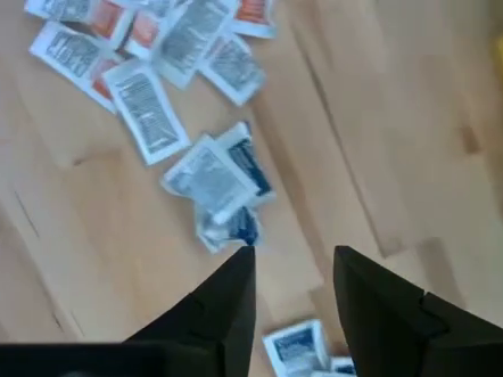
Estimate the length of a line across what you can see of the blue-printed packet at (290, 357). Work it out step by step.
True size ≈ 4.2 cm
Endpoints: (272, 365), (326, 344)
Size in pixels = √((326 − 272)² + (365 − 344)²) = 58 px
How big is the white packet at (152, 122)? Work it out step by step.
True size ≈ 6.3 cm
Endpoints: (123, 64), (169, 156)
Size in pixels = √((169 − 123)² + (156 − 64)²) = 103 px
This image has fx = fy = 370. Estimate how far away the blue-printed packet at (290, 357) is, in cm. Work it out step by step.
Distance = focal length × true size ÷ size in pixels = 370 × 4.2 ÷ 58 = 26.8 cm
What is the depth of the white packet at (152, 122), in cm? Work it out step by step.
Distance = focal length × true size ÷ size in pixels = 370 × 6.3 ÷ 103 = 22.6 cm
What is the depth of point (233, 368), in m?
0.07
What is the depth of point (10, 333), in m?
0.26
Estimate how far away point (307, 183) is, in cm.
25.0
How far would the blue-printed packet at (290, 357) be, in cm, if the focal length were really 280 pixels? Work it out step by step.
Distance = focal length × true size ÷ size in pixels = 280 × 4.2 ÷ 58 = 20.3 cm
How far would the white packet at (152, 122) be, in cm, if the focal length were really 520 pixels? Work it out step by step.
Distance = focal length × true size ÷ size in pixels = 520 × 6.3 ÷ 103 = 31.8 cm
